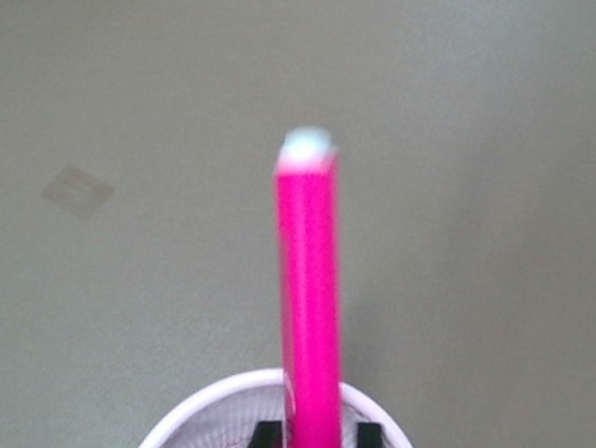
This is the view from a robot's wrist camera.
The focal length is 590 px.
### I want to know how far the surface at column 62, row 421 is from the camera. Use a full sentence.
From where the picture was taken, the surface at column 62, row 421 is about 253 millimeters away.

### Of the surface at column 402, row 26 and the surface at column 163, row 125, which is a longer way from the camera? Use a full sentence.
Between the surface at column 163, row 125 and the surface at column 402, row 26, the one that lies farther from the camera is the surface at column 402, row 26.

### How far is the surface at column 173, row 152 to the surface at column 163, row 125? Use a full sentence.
Taking depth into account, the surface at column 173, row 152 and the surface at column 163, row 125 are 18 millimeters apart.

